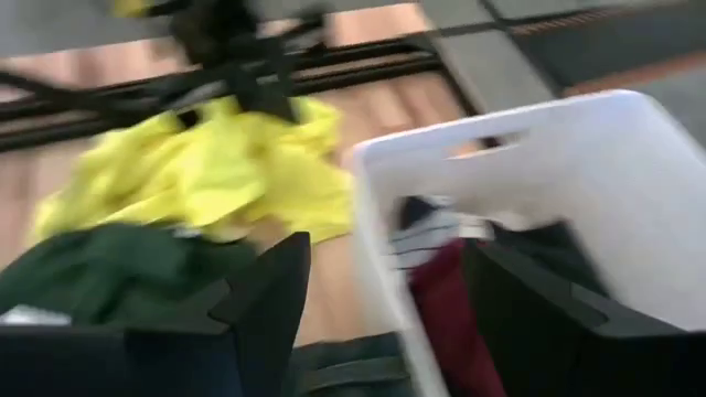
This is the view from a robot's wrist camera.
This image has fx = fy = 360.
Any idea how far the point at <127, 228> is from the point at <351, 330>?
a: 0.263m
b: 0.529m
a
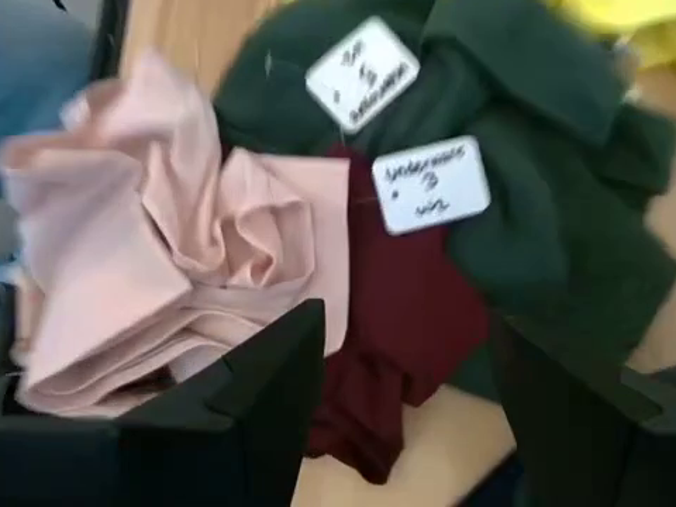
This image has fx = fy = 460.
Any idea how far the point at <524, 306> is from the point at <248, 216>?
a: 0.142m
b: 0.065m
a
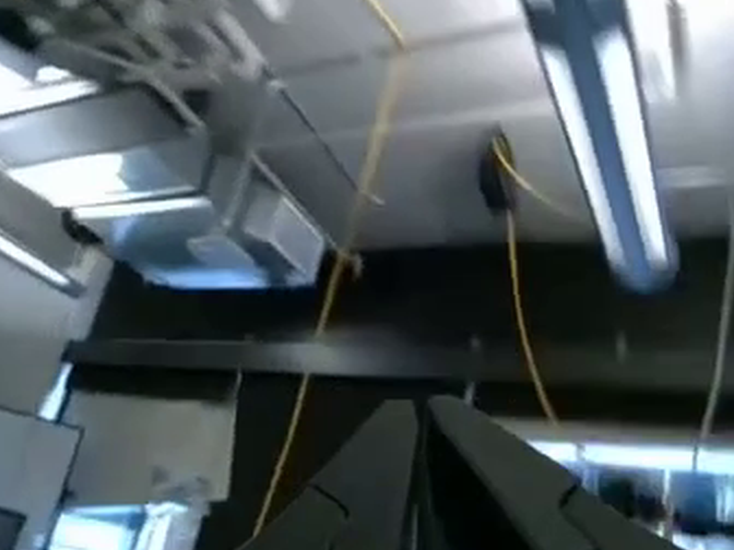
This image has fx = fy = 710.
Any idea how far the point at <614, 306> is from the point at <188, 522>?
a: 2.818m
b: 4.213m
a
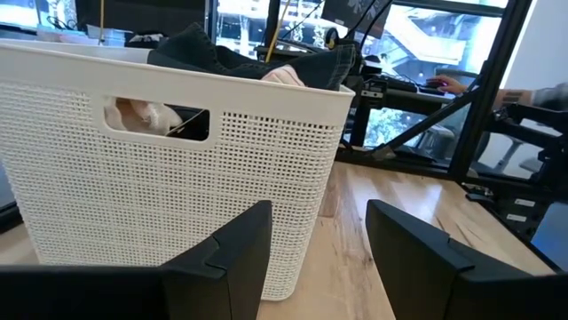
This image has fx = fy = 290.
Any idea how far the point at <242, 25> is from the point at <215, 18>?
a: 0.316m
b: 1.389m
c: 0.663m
a
